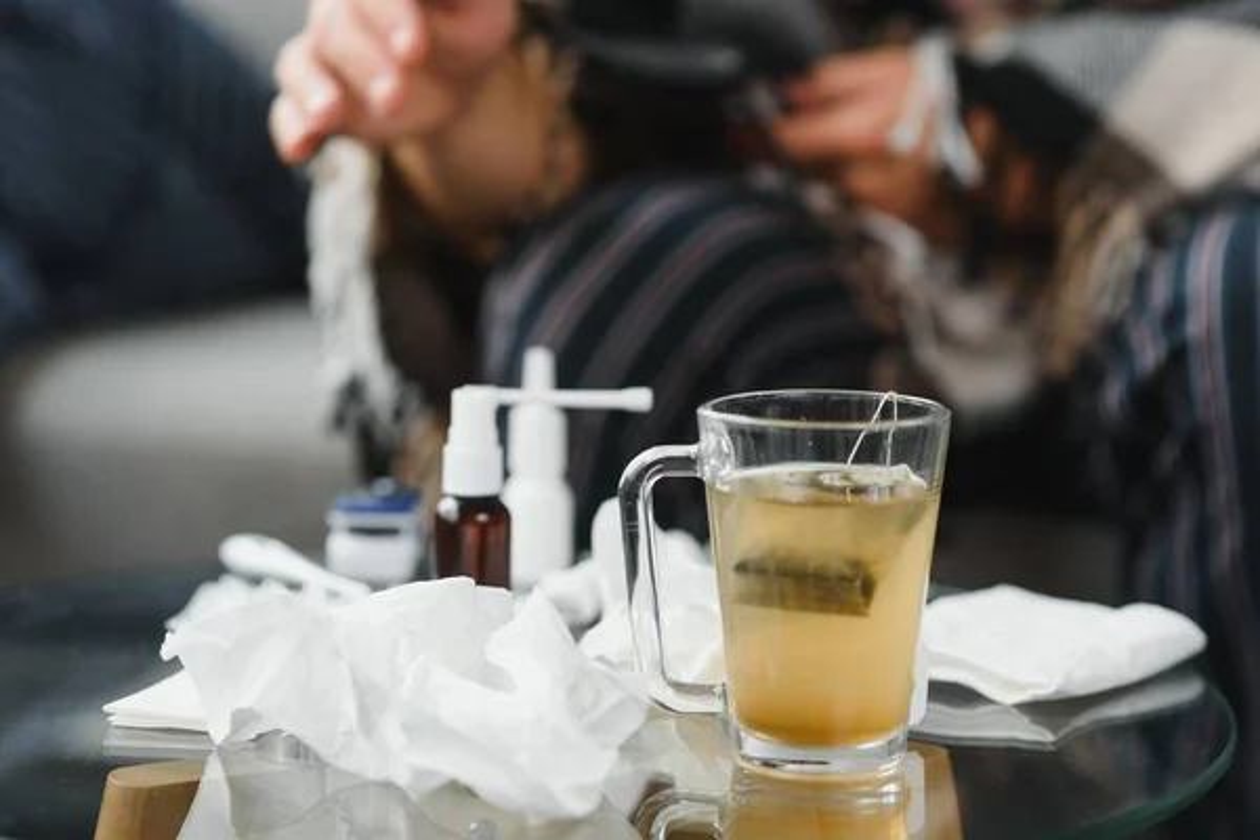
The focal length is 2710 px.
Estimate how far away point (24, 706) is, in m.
0.930
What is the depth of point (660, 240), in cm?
142.7
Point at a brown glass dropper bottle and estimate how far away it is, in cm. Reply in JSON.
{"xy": [473, 494], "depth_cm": 99.3}
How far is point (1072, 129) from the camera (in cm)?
147.2
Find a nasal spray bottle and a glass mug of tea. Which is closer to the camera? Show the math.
Nasal spray bottle: pixel (547, 465), depth ~ 109.7 cm
Glass mug of tea: pixel (805, 568), depth ~ 84.1 cm
Compare the depths: 84.1 < 109.7
Closer: glass mug of tea
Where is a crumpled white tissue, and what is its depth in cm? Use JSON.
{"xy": [418, 691], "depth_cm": 84.0}
